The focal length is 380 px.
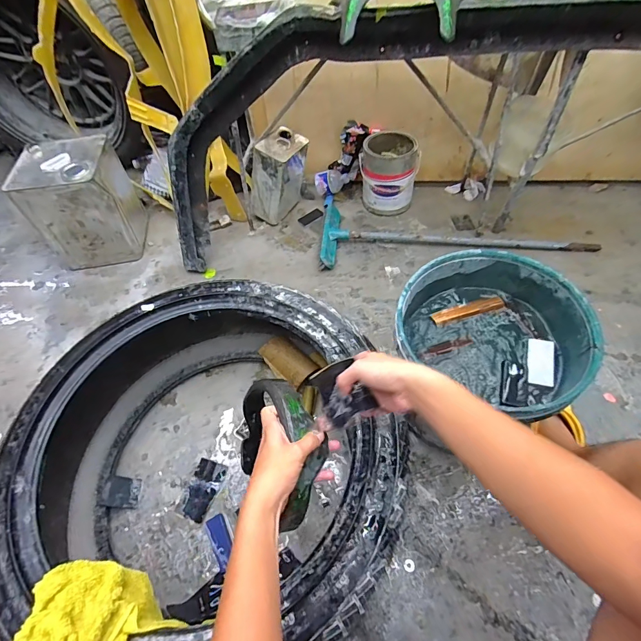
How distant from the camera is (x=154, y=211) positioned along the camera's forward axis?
1.368m

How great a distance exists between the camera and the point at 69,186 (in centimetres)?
99.5

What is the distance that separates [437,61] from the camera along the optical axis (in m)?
1.066

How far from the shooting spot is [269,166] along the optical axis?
1.104m

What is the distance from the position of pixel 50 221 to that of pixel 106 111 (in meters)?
0.661

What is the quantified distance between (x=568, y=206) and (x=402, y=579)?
3.922 feet

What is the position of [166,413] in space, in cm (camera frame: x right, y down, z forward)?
(-36.9, 22.3, 90.7)

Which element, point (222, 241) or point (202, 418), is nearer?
point (202, 418)

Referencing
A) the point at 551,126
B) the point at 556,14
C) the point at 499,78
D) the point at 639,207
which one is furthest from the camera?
the point at 639,207

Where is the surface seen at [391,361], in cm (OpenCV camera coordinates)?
(8.2, 4.8, 44.1)

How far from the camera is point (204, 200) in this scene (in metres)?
1.064

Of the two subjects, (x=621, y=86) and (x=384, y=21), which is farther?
(x=621, y=86)

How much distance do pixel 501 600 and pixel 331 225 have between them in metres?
0.980

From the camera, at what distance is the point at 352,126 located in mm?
1214

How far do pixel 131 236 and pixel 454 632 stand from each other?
4.082ft

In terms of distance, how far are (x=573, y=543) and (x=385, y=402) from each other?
21.4 cm

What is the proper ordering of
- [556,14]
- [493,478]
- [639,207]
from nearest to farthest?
[493,478] < [556,14] < [639,207]

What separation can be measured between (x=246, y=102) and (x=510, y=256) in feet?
2.244

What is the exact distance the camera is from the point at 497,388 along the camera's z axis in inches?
25.53

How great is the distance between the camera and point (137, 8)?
1.122 metres

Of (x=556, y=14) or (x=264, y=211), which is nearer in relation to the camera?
(x=556, y=14)

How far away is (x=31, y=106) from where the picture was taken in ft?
4.743

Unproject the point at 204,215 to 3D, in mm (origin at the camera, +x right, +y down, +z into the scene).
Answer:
(-332, -301, 1086)
